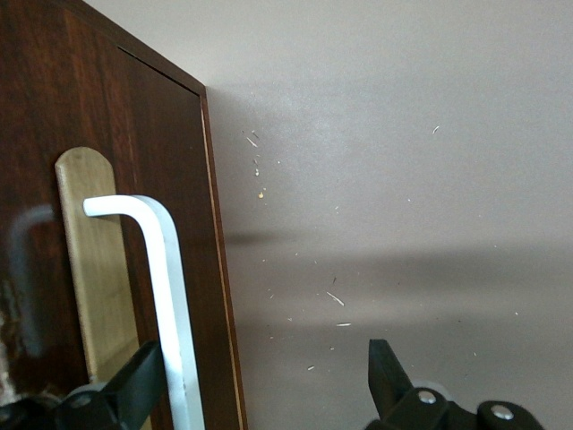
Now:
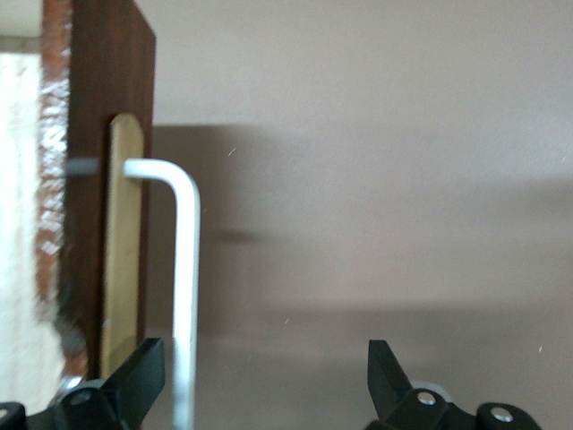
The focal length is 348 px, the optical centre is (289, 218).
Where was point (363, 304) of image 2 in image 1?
out of view
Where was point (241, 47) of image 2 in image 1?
out of view
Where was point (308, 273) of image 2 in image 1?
[543, 257]
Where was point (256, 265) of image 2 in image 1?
[478, 253]
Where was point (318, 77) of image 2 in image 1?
[545, 16]
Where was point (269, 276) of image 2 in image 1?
[495, 264]
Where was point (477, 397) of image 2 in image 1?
out of view
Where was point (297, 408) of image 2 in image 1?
[538, 406]
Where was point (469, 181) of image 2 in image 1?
out of view
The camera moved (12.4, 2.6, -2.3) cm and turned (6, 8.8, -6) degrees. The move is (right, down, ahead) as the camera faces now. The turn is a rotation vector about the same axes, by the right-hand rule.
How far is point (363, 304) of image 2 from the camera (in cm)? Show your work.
In image 1: out of view, so can't triangulate
Depth: about 29.1 cm
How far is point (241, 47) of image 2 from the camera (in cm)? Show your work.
In image 1: out of view, so can't triangulate
Depth: about 29.9 cm
